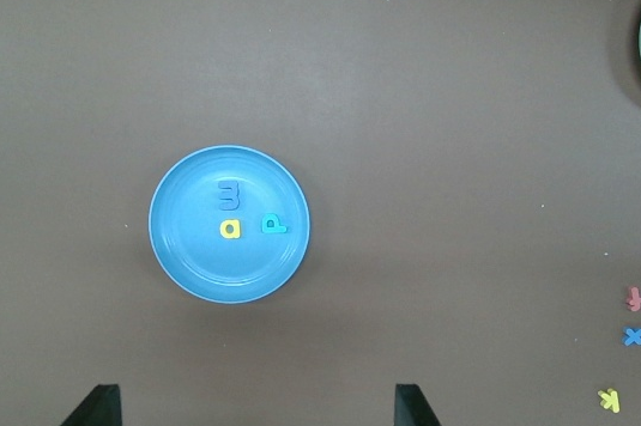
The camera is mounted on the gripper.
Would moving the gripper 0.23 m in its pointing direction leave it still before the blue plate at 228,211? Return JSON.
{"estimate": true}
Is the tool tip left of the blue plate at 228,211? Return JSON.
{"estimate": false}
